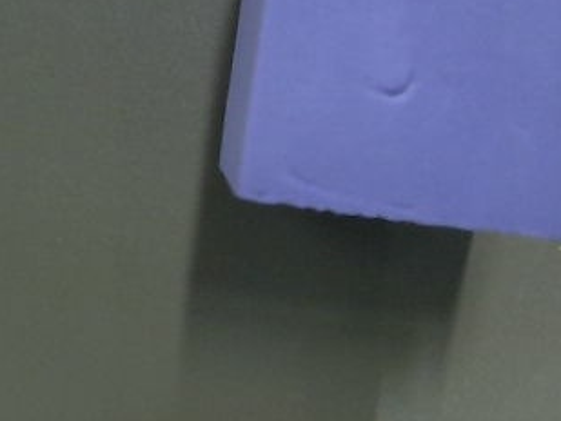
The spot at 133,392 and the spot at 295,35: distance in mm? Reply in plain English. The distance from the spot at 133,392 to the spot at 295,35 is 100 mm.
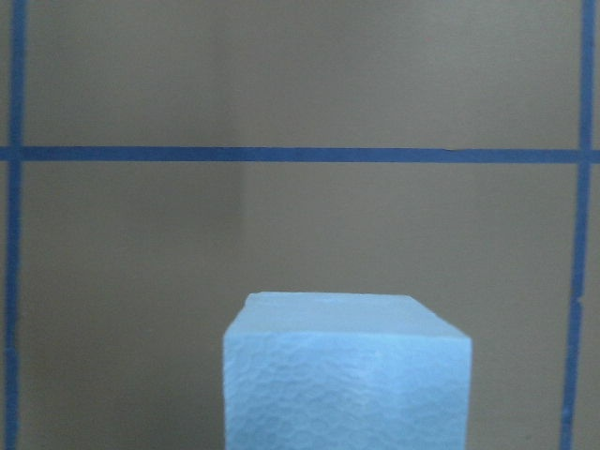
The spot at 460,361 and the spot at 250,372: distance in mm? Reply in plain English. The distance from the spot at 460,361 to the spot at 250,372 is 60 mm.
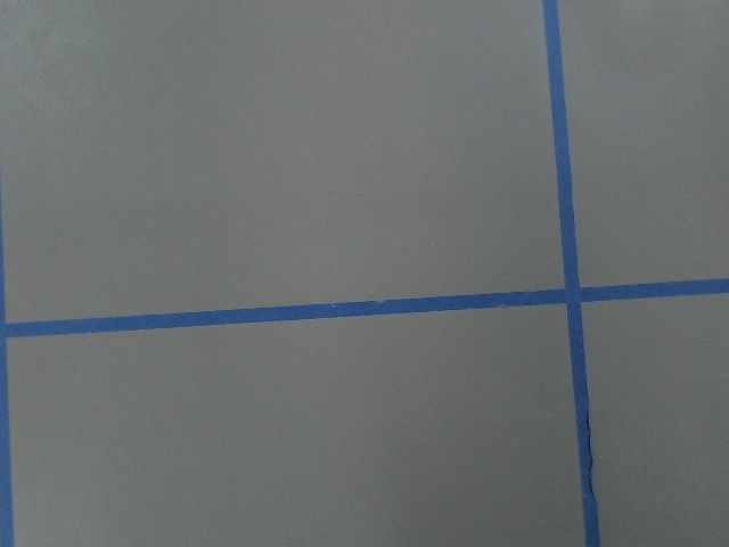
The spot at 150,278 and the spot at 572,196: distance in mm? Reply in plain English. The distance from the spot at 150,278 to the spot at 572,196 is 305 mm.
